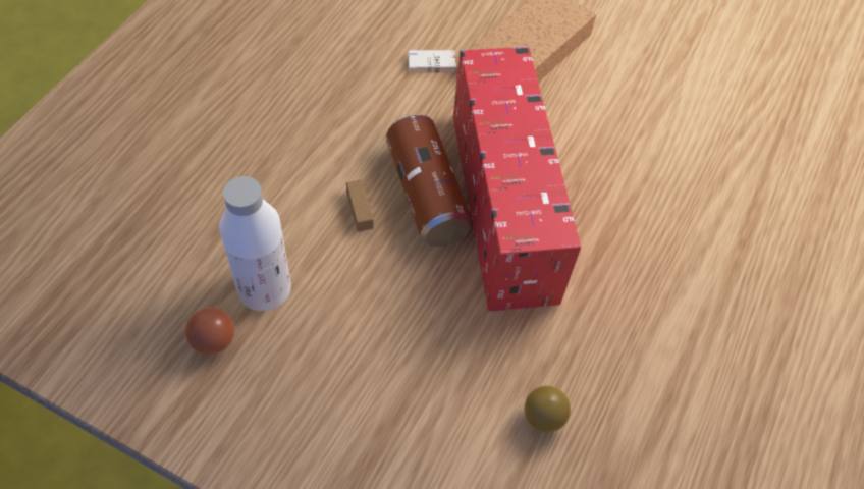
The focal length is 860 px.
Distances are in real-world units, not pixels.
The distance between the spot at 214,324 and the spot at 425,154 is 26.0 cm.
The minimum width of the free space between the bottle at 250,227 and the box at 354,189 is 8.2 cm.
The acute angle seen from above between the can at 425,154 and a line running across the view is 73°.
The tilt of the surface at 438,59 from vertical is 90°.
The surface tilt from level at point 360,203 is 0°.
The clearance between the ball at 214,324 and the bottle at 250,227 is 2.3 cm.
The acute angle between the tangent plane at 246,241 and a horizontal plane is 68°.
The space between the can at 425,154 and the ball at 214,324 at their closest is 19.2 cm.
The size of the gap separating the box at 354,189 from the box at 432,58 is 17.1 cm.
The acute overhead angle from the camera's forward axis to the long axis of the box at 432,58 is 83°.
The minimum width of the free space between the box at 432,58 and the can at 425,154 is 10.0 cm.
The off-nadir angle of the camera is 33°.
